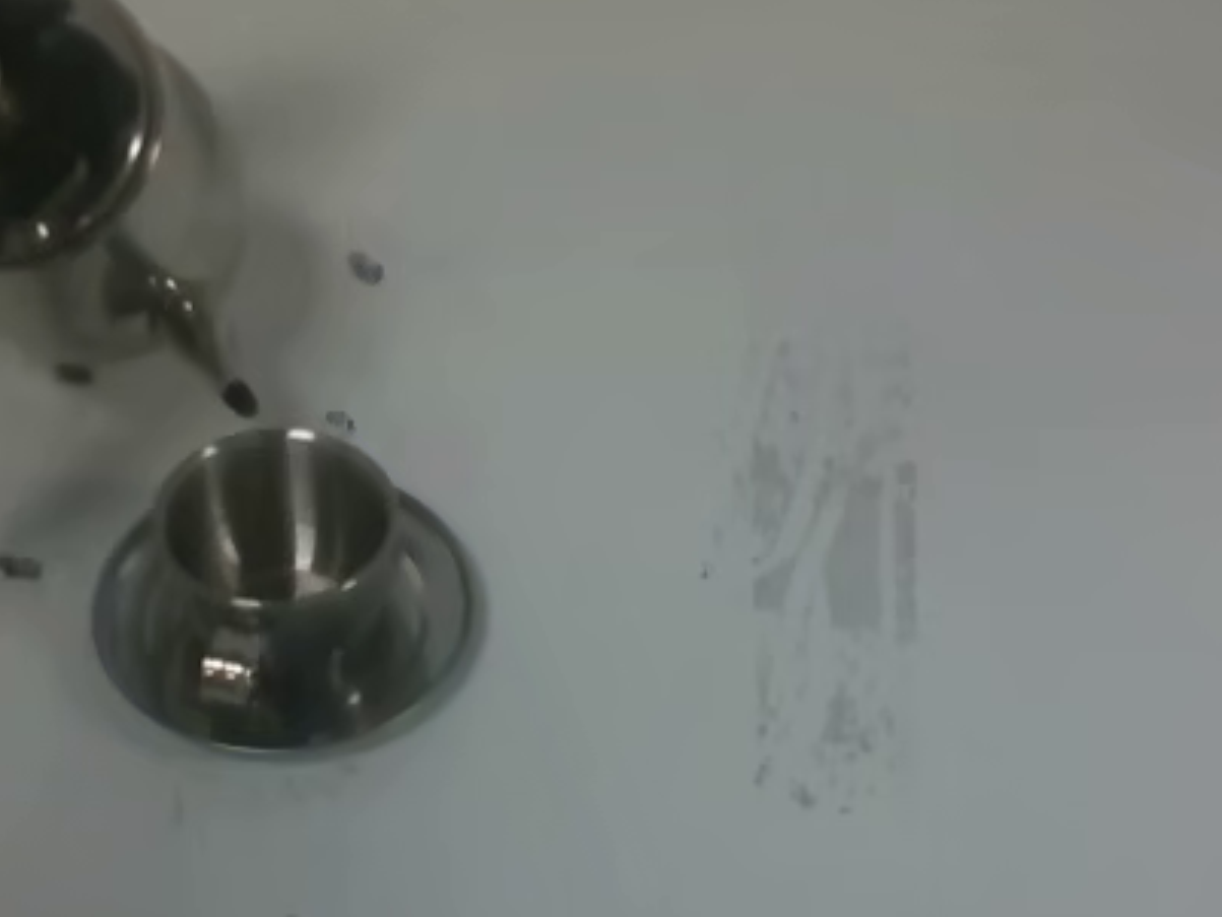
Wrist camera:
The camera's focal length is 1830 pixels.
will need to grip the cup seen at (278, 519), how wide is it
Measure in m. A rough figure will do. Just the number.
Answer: 0.05
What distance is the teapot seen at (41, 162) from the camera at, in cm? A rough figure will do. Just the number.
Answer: 38
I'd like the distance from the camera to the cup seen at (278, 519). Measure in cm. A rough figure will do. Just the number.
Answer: 46
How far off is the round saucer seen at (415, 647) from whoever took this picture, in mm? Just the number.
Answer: 452
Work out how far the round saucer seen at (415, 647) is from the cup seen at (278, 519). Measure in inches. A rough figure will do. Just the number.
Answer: 2
